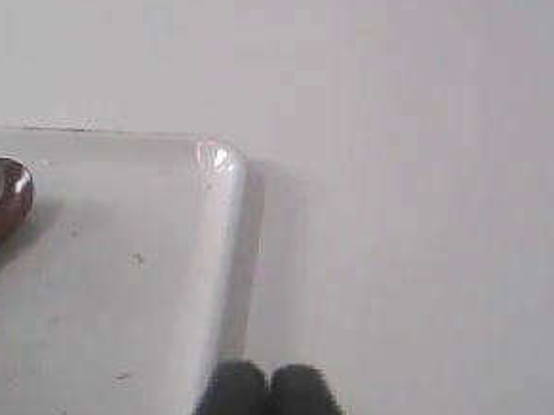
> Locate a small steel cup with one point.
I can't spot any small steel cup.
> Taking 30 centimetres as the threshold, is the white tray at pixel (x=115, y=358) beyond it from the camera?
Yes.
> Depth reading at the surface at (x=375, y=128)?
Approximately 50.8 centimetres.
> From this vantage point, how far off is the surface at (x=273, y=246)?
Approximately 42.2 centimetres.
